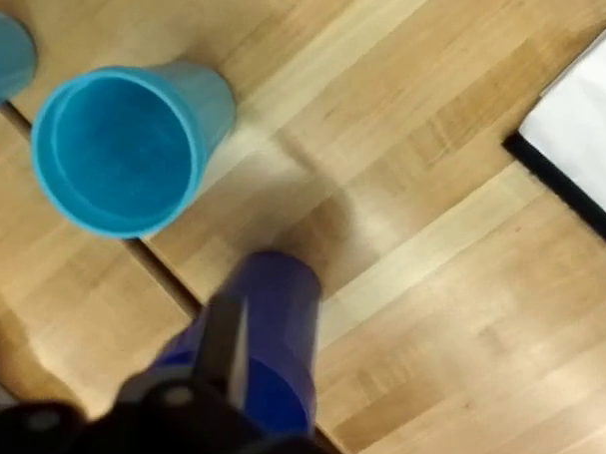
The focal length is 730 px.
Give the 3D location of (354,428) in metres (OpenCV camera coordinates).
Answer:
(0.036, 0.139, 0.499)

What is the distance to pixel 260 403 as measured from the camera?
309 millimetres

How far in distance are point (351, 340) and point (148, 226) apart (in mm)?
194

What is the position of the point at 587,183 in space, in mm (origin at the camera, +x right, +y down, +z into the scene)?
(165, -25, 422)

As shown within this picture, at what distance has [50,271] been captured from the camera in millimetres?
491

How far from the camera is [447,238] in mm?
449

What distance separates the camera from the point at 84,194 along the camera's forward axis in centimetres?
34.9

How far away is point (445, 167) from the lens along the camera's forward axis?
1.428ft

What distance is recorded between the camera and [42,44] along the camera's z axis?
445mm

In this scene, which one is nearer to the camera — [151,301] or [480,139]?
[480,139]

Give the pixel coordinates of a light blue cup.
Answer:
(211, 103)

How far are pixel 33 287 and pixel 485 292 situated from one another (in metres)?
0.299

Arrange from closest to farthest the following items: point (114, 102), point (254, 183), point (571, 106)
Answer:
1. point (114, 102)
2. point (571, 106)
3. point (254, 183)

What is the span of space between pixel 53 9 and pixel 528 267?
1.067 ft

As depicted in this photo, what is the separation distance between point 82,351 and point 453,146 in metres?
0.287

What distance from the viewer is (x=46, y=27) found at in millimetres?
441

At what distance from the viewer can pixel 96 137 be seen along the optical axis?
1.217 ft

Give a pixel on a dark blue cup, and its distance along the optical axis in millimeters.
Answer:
(286, 307), 380 millimeters

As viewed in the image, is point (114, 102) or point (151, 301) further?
point (151, 301)
